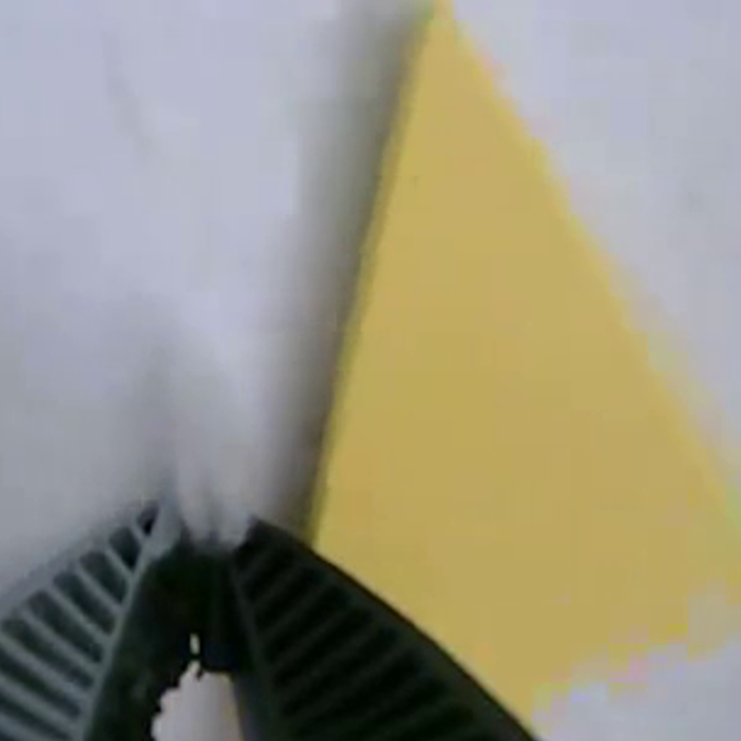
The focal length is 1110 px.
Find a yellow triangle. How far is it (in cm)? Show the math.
Pixel: (520, 488)
Endpoints: (322, 469), (615, 298)
Span in the image = √((615 - 322)² + (469 - 298)²) = 339 px
Physical span ≈ 3.6 cm
Distance = focal length · physical span / span in the image = 1110 · 3.6 / 339 = 11.8 cm
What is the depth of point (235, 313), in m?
0.116
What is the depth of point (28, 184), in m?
0.112
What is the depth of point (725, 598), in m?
0.129
